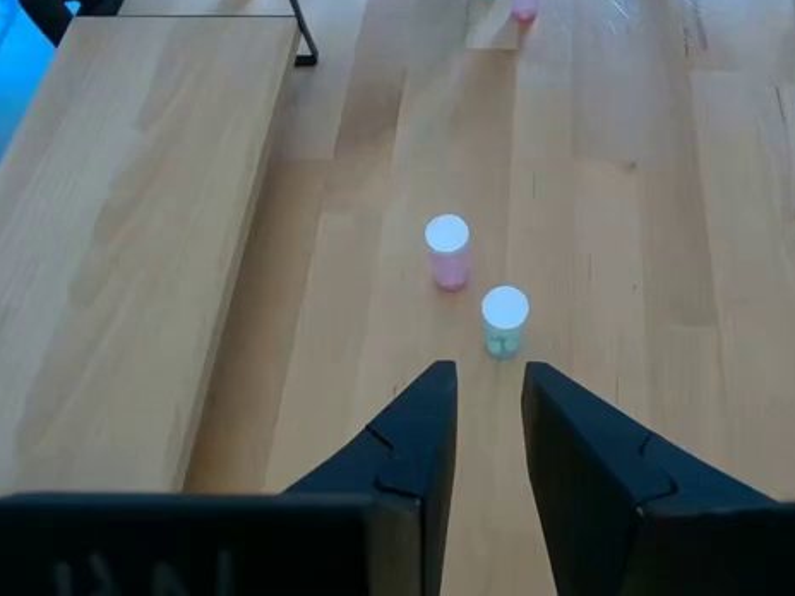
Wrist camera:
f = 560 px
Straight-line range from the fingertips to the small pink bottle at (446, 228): 23.6cm.
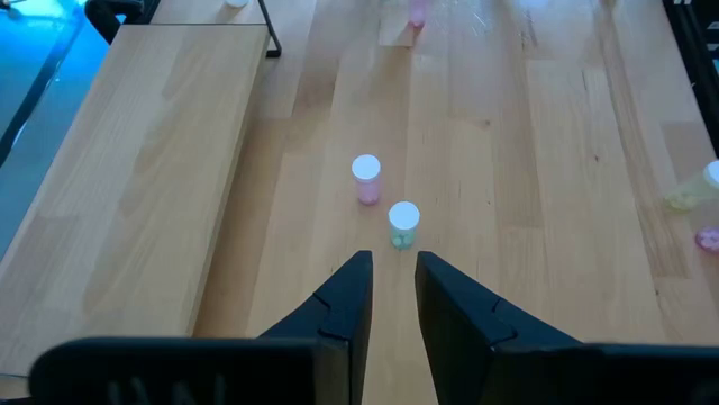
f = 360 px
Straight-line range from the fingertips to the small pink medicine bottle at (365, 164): 23.5cm.
